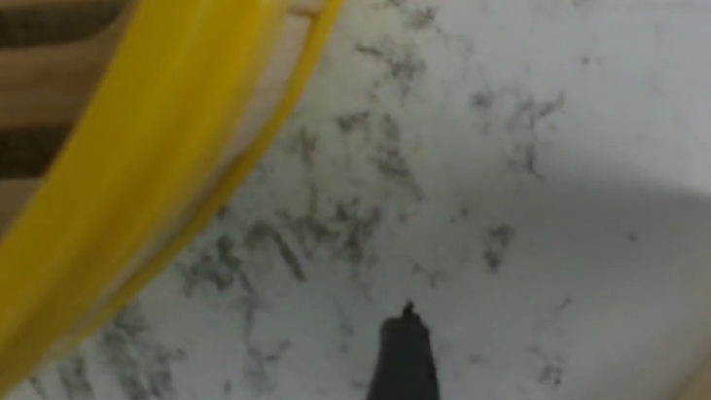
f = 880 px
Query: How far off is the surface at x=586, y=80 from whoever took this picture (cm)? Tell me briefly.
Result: That's 12.3 cm.
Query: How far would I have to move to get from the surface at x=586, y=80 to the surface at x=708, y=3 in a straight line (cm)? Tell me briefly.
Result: Around 1.8 cm, point to point.
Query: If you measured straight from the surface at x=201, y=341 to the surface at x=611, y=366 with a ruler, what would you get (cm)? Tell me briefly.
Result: About 6.0 cm apart.
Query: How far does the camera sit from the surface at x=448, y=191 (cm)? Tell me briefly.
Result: Roughly 12.7 cm from the viewpoint.
